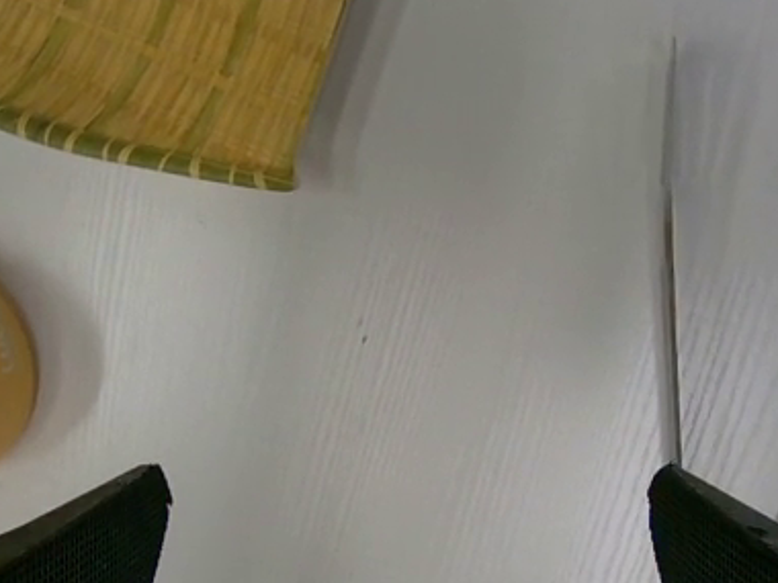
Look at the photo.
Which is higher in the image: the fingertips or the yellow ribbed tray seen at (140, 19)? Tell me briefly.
The yellow ribbed tray seen at (140, 19) is higher in the image.
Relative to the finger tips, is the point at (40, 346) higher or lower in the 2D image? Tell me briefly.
In the 2D image, the point at (40, 346) appears higher than the finger tips.
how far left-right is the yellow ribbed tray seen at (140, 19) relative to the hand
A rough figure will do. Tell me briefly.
Around 12 centimetres to the left.
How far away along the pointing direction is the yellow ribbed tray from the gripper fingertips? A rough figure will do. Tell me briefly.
The yellow ribbed tray is 27 centimetres ahead.
